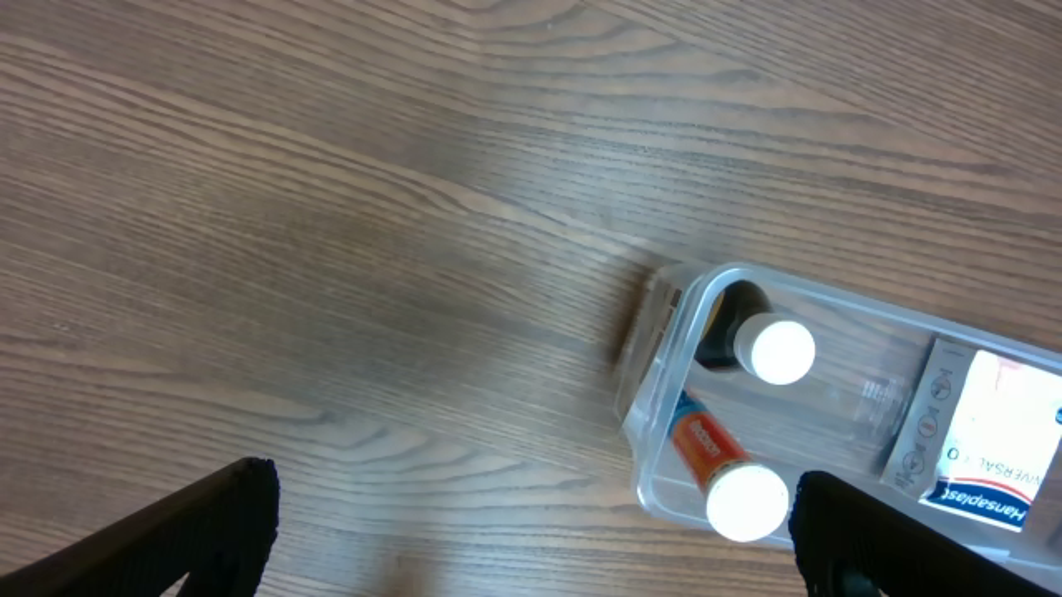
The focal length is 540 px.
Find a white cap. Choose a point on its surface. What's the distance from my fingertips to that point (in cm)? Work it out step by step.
Where the fingertips would meet: pixel (528, 490), depth ≈ 9.5 cm
White cap: pixel (772, 340), depth ≈ 23.8 cm
Ahead = object depth - fingertip depth = 23.8 - 9.5 = 14.3 cm
Right of the fingertips ≈ 10.7 cm
Down from the fingertips ≈ -1.6 cm
Distance = √(ahead² + right² + down²) = √(14.3² + 10.7² + (-1.6)²) = 17.9 cm
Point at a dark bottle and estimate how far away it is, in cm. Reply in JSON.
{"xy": [742, 300], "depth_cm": 28.0}
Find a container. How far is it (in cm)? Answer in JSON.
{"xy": [820, 423], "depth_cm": 37.7}
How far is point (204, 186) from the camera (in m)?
0.312
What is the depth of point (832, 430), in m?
0.378
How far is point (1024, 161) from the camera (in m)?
0.356
